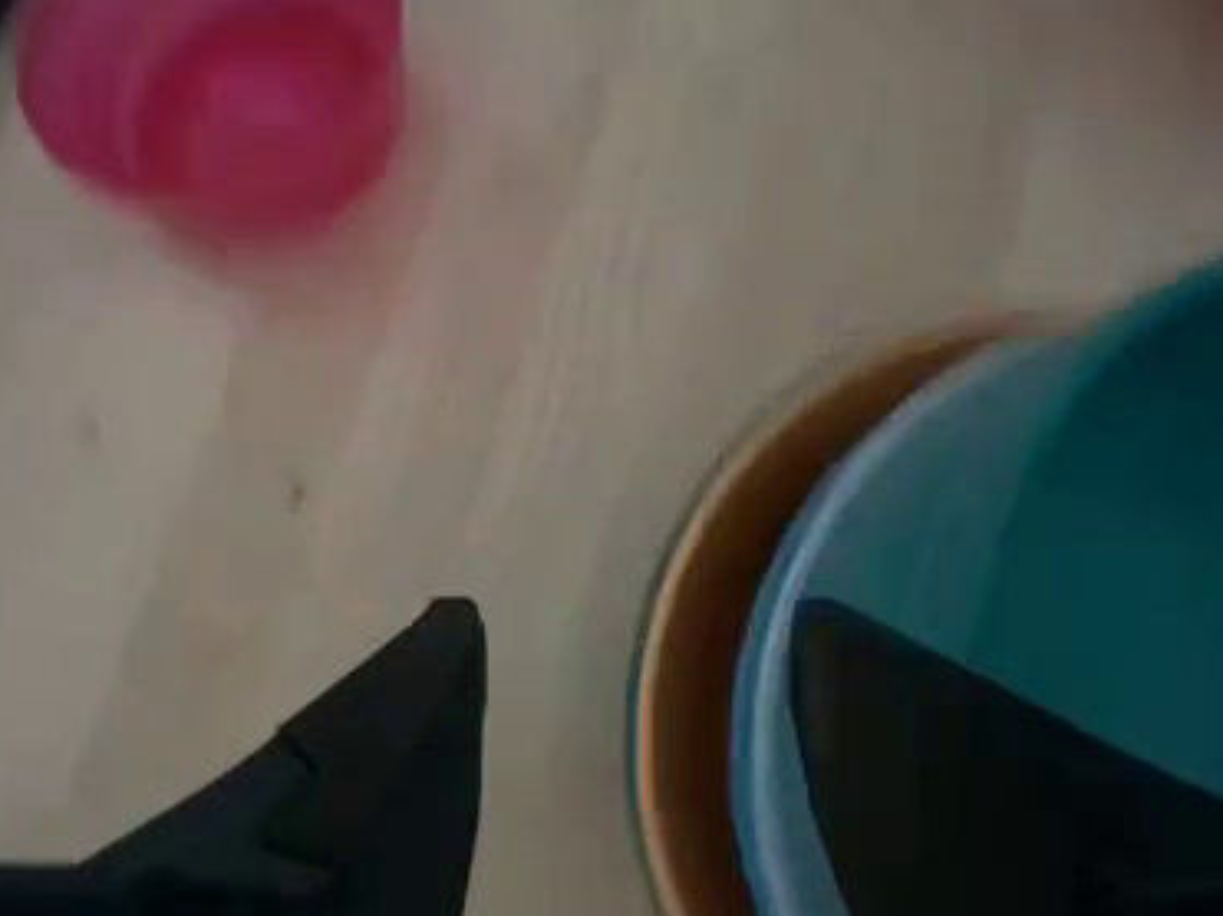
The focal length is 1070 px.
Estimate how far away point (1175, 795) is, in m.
0.067
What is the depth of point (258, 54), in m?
0.350
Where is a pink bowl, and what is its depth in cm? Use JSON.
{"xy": [209, 31], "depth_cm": 35.2}
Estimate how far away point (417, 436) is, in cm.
31.4
